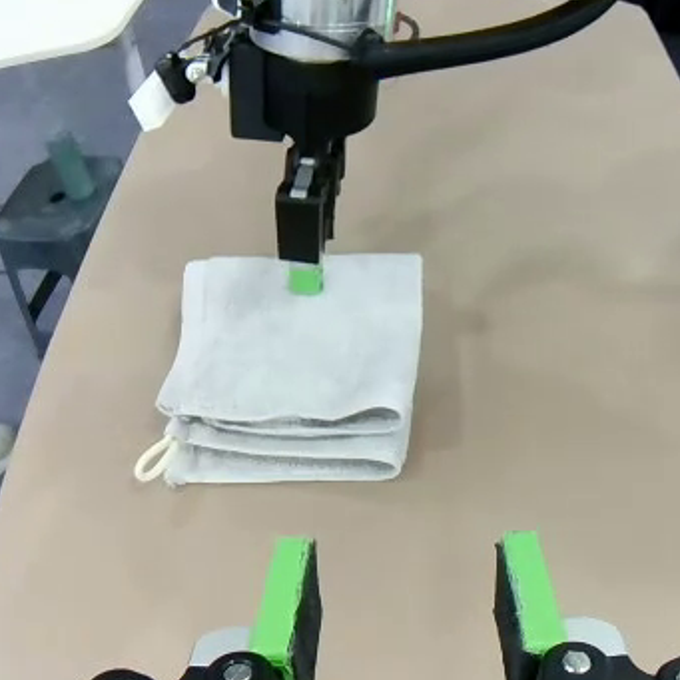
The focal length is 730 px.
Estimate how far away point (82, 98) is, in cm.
230.8
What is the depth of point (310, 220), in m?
0.428
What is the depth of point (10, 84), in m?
2.424
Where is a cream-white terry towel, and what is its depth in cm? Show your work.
Location: (286, 385)
Opposite edges: (172, 369), (415, 369)
Span in the image = 415 − 172 = 243 px
Physical span ≈ 18.1 cm
Depth = focal length × physical span / span in the image = 730 × 18.1 / 243 = 54.4 cm
